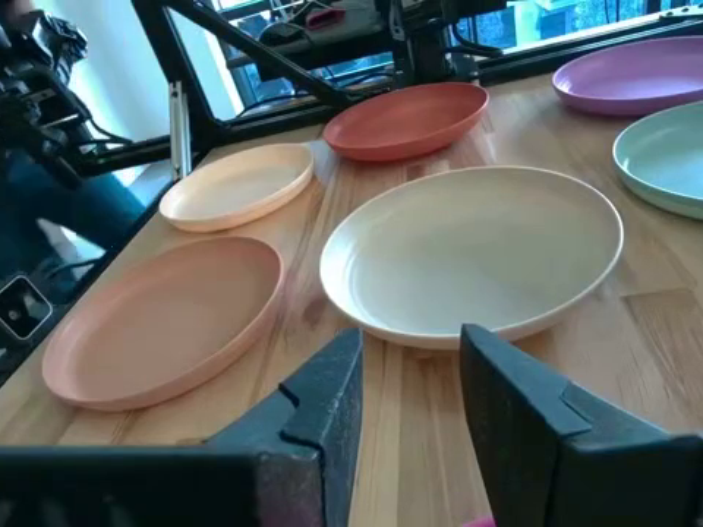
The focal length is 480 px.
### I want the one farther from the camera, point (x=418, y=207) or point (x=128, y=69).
point (x=128, y=69)

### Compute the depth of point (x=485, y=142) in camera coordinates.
51.0 centimetres

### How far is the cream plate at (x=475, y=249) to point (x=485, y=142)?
20.3 centimetres

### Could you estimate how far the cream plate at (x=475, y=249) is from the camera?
35.5 centimetres

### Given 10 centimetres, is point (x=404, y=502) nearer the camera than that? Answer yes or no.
no

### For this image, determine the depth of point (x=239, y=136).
75.2 centimetres

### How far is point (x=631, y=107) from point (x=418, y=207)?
24.6 centimetres

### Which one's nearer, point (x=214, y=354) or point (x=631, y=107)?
point (x=214, y=354)

